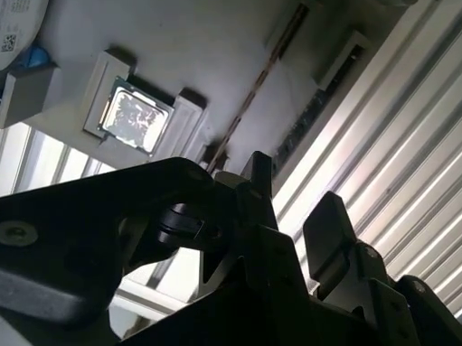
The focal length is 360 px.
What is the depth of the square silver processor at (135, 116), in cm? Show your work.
Real size ≈ 3.5 cm
Opposite edges: (108, 103), (163, 131)
Apparent size = √((163 - 108)² + (131 - 103)²) = 62 px
Distance from the camera = focal length × real size / apparent size = 360 × 3.5 / 62 = 20.3 cm
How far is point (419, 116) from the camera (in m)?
0.239
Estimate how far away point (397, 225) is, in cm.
28.2
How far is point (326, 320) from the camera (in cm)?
8.2
